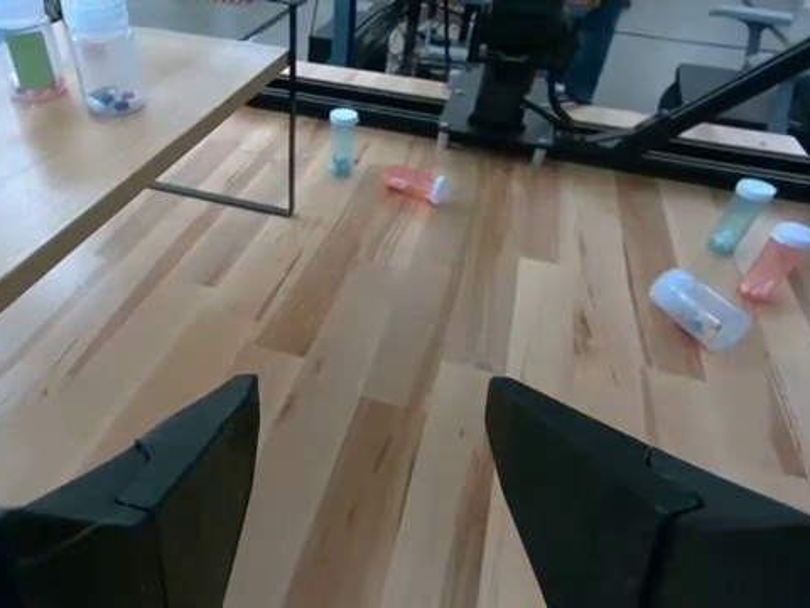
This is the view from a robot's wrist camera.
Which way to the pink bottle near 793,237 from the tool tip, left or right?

right

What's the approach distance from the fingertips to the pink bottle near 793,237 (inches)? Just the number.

11.6

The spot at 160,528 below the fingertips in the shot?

yes

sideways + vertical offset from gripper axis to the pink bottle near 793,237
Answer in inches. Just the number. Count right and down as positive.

[12.8, 1.2]

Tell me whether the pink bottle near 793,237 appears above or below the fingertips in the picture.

above

